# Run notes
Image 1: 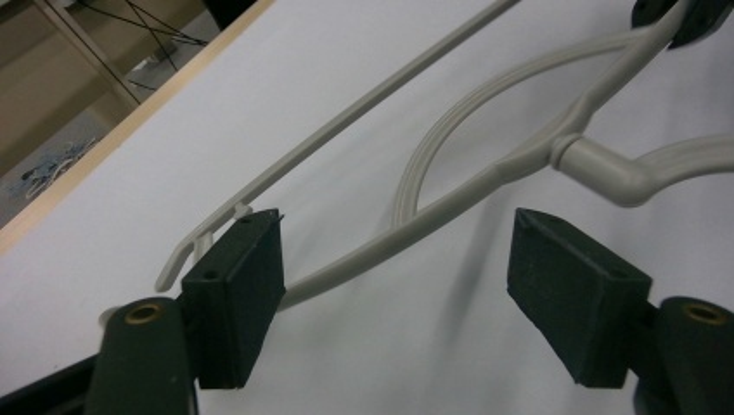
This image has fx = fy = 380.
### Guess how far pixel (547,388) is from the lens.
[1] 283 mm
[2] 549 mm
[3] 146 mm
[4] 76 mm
3

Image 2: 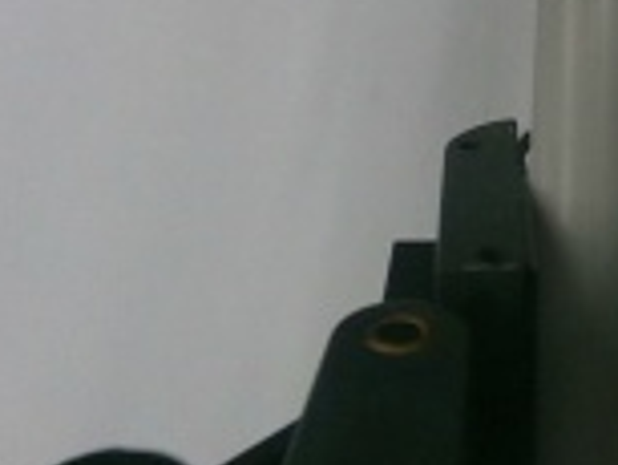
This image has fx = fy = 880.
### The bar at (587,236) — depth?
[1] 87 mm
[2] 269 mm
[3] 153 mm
1

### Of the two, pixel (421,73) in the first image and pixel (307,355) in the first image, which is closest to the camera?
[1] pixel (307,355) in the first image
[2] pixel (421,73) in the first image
1

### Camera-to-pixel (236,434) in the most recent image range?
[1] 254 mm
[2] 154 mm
1

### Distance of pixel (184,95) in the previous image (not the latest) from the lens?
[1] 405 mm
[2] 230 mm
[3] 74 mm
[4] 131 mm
1

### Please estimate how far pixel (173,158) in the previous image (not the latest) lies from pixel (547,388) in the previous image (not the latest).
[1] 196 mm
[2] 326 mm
2

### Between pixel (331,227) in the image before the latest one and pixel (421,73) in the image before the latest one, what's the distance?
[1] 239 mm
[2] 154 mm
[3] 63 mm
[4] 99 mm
2

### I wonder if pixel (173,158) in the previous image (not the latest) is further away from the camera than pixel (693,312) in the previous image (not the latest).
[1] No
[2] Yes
2

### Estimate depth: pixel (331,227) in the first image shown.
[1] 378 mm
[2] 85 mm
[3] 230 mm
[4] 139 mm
3

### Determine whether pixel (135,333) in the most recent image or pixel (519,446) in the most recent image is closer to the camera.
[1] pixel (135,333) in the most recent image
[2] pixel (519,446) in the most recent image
2

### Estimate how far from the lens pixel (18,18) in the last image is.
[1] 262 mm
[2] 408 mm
2

